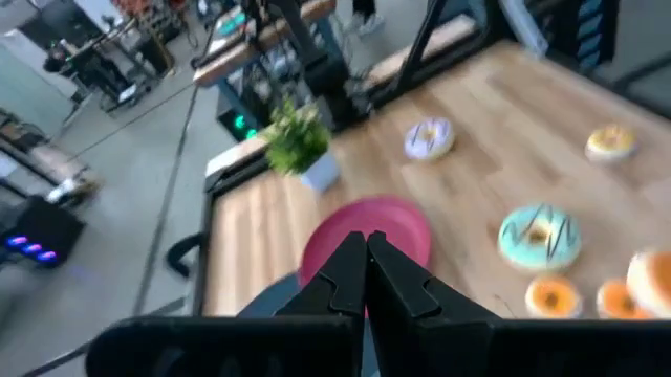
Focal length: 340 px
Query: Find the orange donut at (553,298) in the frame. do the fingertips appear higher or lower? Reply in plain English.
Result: In the frame, the fingertips appear higher than the orange donut at (553,298).
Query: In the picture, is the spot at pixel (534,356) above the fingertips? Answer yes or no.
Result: No.
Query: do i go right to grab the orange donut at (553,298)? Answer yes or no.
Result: Yes
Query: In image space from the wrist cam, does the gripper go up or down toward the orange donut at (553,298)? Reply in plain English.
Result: I'd say down.
